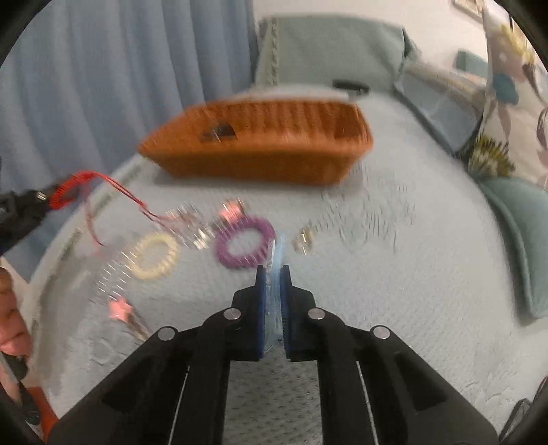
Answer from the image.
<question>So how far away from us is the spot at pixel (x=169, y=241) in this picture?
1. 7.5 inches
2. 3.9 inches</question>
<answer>1.</answer>
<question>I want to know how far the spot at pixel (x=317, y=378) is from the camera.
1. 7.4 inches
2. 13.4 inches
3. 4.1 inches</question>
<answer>3.</answer>
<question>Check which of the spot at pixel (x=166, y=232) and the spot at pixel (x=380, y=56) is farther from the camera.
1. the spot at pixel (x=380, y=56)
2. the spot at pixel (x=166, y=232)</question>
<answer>1.</answer>
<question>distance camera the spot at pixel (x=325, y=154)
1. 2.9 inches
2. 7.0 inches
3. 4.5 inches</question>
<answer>2.</answer>
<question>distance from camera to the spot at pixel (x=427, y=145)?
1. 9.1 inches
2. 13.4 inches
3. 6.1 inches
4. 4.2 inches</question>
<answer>2.</answer>
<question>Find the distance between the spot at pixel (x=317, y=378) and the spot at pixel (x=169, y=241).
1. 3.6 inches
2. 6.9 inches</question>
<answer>2.</answer>
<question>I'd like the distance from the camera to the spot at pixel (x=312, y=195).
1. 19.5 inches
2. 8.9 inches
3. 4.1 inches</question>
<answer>2.</answer>
